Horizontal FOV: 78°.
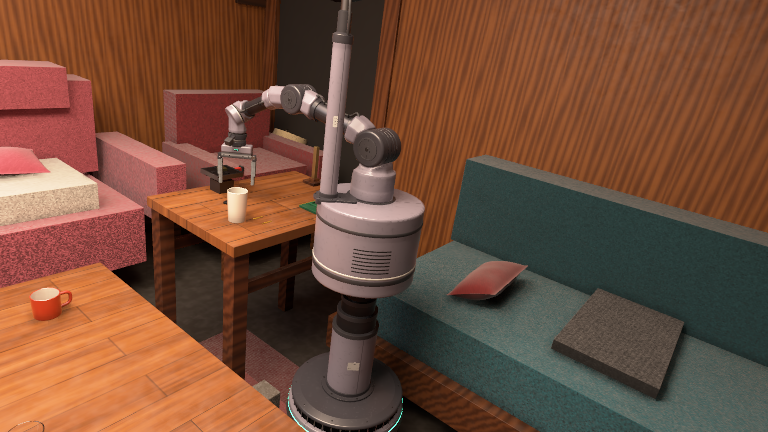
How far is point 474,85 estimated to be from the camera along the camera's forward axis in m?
2.698

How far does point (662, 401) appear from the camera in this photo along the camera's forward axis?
154.9 cm

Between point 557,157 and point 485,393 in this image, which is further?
point 557,157

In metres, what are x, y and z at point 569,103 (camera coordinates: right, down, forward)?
(0.934, -0.566, 2.402)

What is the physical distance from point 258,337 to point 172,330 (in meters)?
0.799

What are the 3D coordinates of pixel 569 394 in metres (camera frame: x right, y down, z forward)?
(0.605, 0.582, 1.556)

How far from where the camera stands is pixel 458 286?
1.973 m

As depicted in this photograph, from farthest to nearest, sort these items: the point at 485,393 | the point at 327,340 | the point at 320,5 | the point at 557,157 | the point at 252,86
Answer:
1. the point at 252,86
2. the point at 320,5
3. the point at 557,157
4. the point at 327,340
5. the point at 485,393

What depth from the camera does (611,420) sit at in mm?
1487

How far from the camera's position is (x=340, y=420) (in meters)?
1.599

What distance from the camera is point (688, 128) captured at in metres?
2.114

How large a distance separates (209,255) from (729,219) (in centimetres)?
284.7

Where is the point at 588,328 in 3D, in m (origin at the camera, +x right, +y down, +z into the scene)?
(0.778, 0.428, 1.816)

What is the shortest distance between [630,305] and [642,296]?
0.220ft

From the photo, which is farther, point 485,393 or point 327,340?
point 327,340

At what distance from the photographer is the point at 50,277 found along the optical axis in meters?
1.817

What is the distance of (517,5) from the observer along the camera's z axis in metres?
2.462

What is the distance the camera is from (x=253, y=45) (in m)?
3.620

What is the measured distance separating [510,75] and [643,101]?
0.669 meters

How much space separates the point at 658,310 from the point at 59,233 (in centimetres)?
262.4

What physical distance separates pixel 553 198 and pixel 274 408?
1514 millimetres

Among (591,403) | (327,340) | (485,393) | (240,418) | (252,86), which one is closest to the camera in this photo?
(240,418)

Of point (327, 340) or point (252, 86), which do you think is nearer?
point (327, 340)
